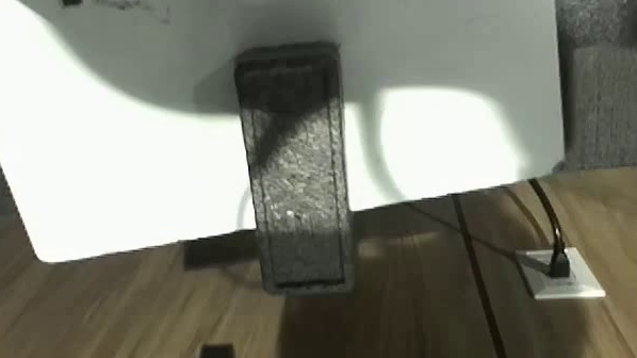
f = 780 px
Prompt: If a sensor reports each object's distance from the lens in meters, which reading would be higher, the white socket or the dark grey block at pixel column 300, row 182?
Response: the white socket

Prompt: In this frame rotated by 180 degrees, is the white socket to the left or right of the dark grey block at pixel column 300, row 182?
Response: left

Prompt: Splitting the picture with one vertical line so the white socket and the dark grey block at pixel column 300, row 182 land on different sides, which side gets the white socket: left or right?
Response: right

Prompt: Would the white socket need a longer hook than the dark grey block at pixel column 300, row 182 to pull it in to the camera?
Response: yes

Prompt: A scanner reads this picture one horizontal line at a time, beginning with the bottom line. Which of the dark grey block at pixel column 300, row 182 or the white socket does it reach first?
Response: the white socket

